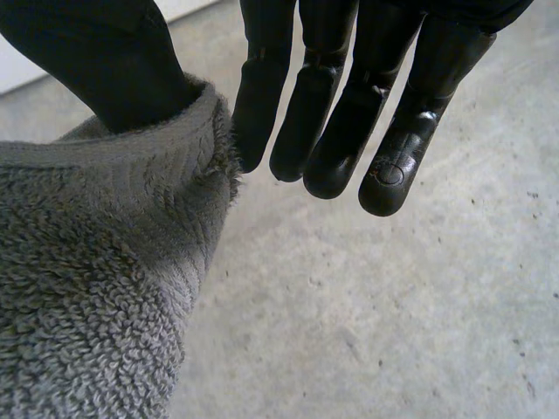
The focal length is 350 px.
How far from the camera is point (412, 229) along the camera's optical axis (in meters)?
0.721

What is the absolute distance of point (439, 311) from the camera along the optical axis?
66.9 cm

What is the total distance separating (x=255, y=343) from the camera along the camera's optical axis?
0.651 meters

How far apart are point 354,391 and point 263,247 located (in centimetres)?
31.7

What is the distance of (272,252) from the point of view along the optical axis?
70.5 cm

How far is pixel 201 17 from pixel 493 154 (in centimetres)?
79.9

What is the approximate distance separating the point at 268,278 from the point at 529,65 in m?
0.829

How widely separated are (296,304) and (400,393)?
245 mm

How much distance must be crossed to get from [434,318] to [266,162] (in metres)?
0.468

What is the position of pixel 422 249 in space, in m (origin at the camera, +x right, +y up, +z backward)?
(0.301, -0.088, -0.708)

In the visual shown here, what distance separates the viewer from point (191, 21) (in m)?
0.895

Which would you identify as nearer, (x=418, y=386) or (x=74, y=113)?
(x=418, y=386)

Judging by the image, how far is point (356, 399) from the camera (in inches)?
24.45

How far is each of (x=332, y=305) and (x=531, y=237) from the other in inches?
17.64

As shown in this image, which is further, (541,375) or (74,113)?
(74,113)

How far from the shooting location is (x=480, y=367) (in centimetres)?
63.7

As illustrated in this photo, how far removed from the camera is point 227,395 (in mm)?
623

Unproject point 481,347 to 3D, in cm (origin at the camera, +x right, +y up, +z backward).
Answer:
(39.0, -26.9, -64.8)

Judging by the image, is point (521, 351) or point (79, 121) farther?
point (79, 121)

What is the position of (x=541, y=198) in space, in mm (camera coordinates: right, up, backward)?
(578, 18, -744)

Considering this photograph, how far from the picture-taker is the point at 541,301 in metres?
0.675
